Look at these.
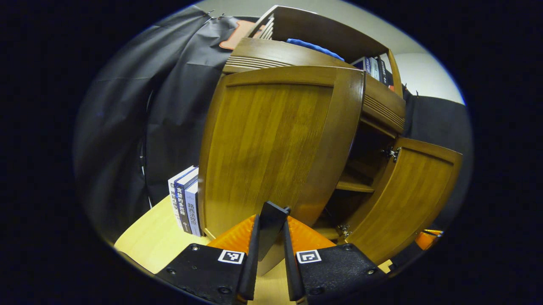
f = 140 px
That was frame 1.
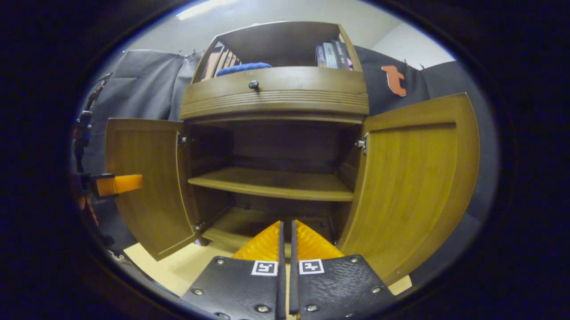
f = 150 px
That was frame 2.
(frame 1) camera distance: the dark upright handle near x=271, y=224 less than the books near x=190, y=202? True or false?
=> true
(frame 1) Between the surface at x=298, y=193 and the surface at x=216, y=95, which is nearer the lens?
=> the surface at x=298, y=193
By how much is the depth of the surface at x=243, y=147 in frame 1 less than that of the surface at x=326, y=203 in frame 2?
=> 47.6cm
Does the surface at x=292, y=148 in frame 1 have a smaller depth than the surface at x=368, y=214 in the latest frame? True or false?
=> true
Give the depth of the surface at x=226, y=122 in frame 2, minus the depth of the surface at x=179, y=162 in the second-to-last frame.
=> -18.6cm
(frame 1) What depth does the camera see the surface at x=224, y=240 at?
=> ~8.0cm
